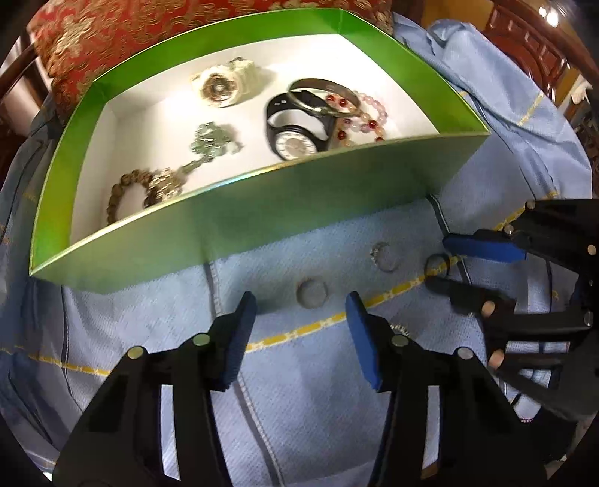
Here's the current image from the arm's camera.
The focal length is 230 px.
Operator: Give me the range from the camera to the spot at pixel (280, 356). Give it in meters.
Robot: 0.116 m.
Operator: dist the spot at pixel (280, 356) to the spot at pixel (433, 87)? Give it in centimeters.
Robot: 19.5 cm.
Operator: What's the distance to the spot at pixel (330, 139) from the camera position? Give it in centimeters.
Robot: 13.6 cm.
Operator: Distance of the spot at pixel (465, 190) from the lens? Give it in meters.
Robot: 0.151 m.
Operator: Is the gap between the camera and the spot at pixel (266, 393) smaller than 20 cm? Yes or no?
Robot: Yes.
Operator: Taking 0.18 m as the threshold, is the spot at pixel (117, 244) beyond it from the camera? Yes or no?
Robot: No.
